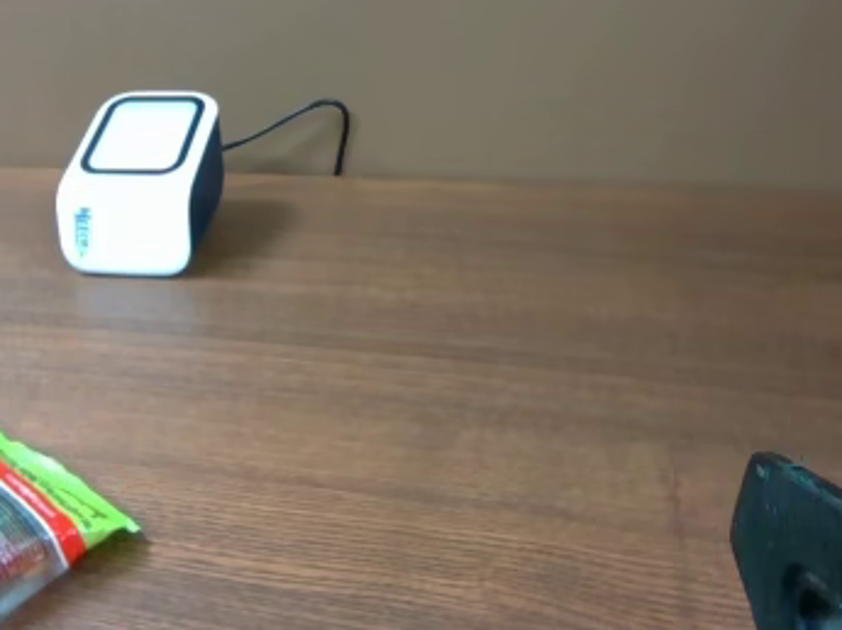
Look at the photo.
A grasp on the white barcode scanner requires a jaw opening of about 105 mm.
